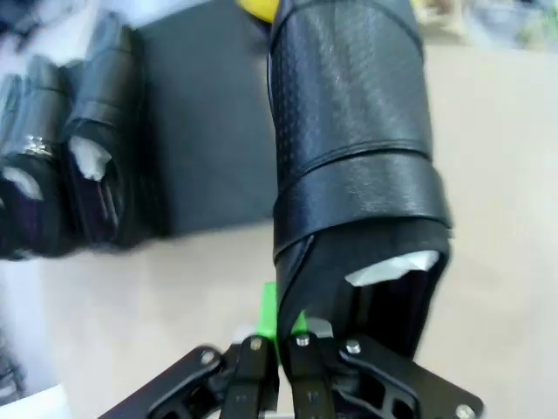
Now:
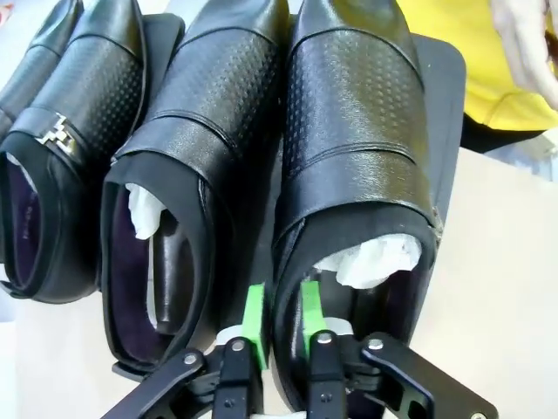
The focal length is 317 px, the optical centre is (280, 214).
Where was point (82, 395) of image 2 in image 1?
[107, 361]
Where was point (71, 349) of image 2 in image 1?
[89, 325]
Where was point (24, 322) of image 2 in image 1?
[51, 327]
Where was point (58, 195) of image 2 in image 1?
[43, 180]
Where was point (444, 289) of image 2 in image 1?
hidden
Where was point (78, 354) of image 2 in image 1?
[95, 326]
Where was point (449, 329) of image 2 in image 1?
hidden
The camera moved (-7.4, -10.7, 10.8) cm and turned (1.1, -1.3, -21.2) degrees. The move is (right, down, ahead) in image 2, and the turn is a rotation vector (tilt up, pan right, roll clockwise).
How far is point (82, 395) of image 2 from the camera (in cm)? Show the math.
Match in image 1: (107, 361)
Lens distortion: too large to triangulate
Depth ≈ 30.2 cm
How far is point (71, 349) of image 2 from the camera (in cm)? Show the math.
Match in image 1: (89, 325)
Lens distortion: too large to triangulate
Depth ≈ 31.4 cm
